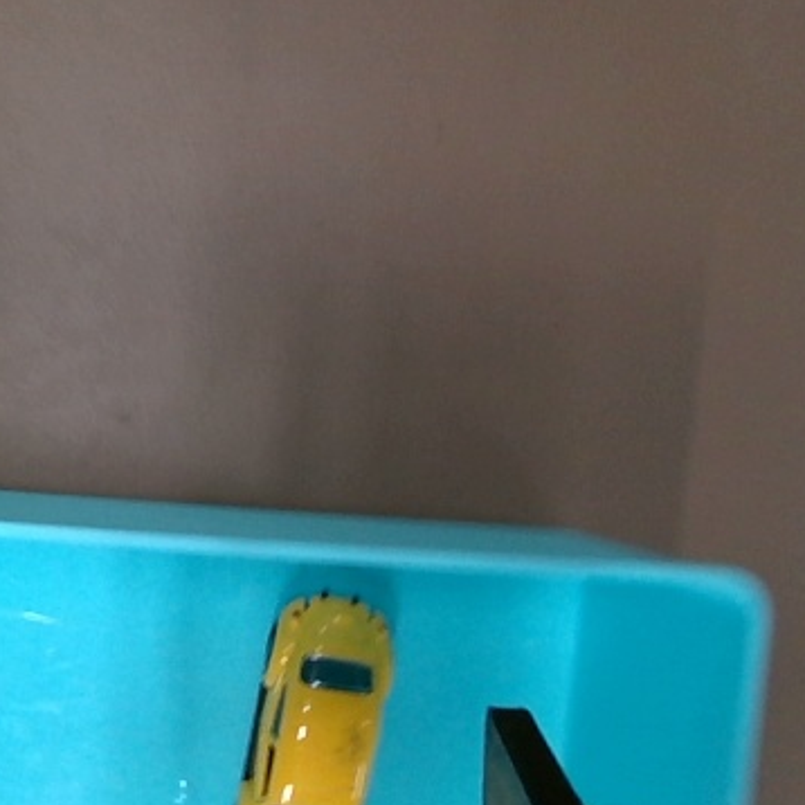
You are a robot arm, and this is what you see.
### How far sideways must you move the gripper to be aligned with the car, in meters? A rough figure will do.
right: 0.02 m

### Up or down, going by the wrist camera, to point the end effector at the car?
down

### How far does the hand have to reach forward to get level with the car, in meters? A rough figure will do.
~0.11 m

